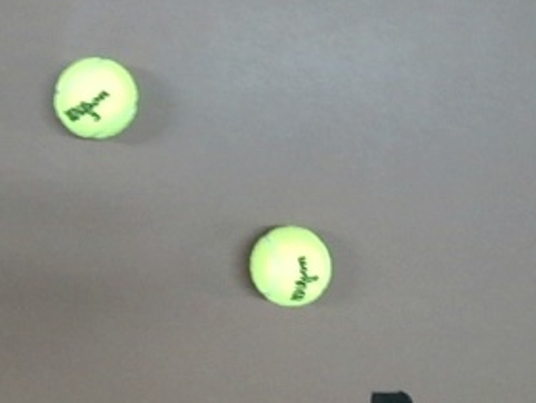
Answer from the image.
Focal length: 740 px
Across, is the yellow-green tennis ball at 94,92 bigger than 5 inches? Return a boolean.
False

